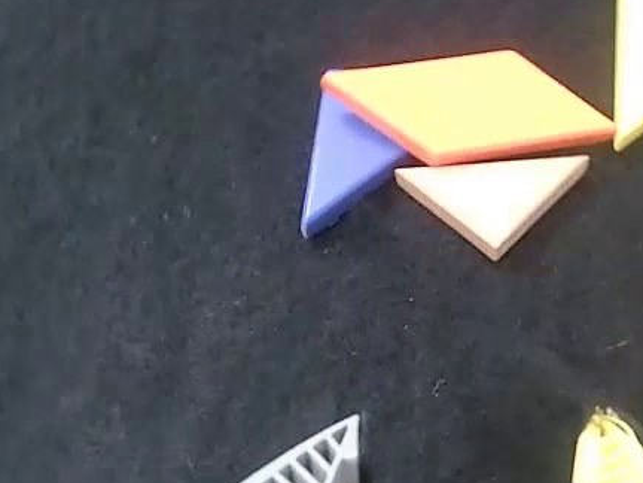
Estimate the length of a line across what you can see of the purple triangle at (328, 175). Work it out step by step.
Physical size ≈ 2.8 cm
Edges: (302, 211), (367, 124)
Apparent size = sqrt((367 - 302)^2 + (211 - 124)^2) = 109 px
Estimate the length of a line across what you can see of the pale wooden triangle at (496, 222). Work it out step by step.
Physical size ≈ 2.4 cm
Edges: (492, 163), (499, 258)
Apparent size = sqrt((499 - 492)^2 + (258 - 163)^2) = 95 px
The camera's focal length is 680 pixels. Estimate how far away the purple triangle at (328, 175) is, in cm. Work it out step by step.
Depth = focal length * physical size / apparent size = 680 * 2.8 / 109 = 17.5 cm
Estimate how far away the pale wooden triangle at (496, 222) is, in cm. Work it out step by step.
Depth = focal length * physical size / apparent size = 680 * 2.4 / 95 = 17.2 cm
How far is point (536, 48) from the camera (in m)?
0.188
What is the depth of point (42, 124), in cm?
19.9
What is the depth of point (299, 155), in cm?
18.6
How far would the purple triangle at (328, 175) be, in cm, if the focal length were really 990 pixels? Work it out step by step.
Depth = focal length * physical size / apparent size = 990 * 2.8 / 109 = 25.4 cm
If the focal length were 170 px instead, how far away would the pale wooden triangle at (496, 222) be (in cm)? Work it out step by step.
Depth = focal length * physical size / apparent size = 170 * 2.4 / 95 = 4.3 cm
